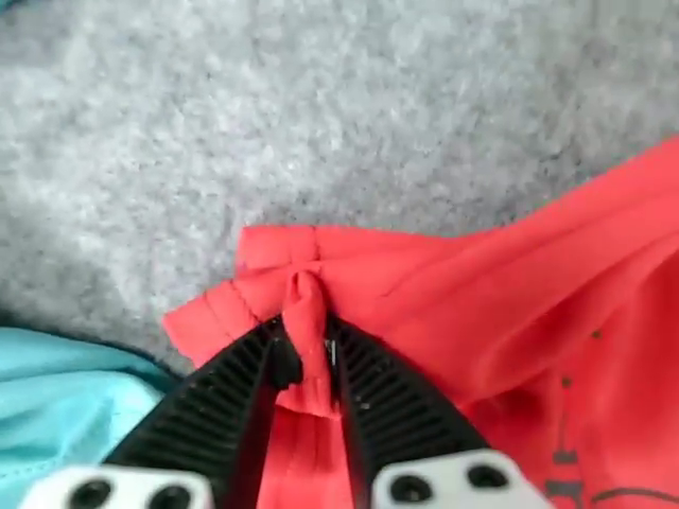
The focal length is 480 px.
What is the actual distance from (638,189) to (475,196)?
0.113 ft

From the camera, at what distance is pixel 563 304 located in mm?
114

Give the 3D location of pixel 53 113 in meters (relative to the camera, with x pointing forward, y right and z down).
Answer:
(0.114, -0.064, -0.032)

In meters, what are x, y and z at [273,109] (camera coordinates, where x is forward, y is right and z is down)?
(0.113, -0.012, -0.032)

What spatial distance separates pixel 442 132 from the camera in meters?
0.12

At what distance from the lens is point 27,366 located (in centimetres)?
11.6

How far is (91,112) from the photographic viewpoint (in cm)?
11.4

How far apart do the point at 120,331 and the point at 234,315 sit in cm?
3.5

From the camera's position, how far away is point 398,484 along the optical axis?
0.239ft

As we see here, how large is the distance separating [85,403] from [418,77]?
0.11 metres

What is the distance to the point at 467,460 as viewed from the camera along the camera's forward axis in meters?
0.08

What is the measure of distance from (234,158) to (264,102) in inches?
0.60

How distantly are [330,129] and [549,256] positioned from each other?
0.06 meters

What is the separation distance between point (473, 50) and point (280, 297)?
0.240ft

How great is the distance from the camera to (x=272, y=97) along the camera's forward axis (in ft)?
0.37

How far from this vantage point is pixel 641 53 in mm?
109

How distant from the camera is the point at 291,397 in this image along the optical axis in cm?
12.2

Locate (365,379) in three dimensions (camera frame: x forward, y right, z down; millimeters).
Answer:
(100, 8, 27)
